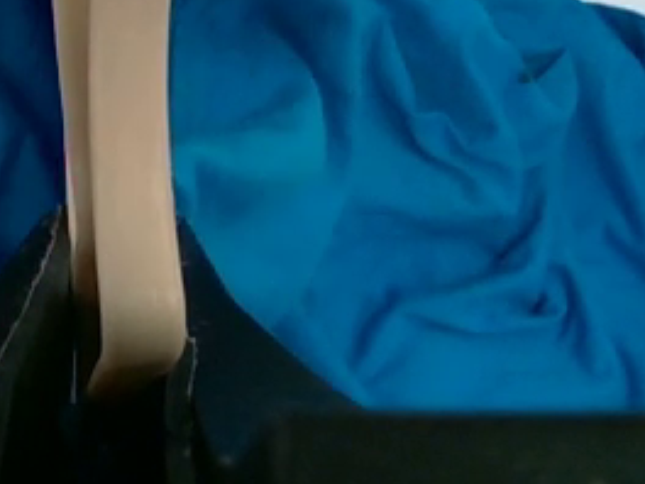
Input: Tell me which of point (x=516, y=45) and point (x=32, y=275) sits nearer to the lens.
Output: point (x=32, y=275)
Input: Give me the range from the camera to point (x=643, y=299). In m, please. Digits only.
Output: 0.408
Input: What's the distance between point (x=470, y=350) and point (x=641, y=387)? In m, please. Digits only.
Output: 0.069
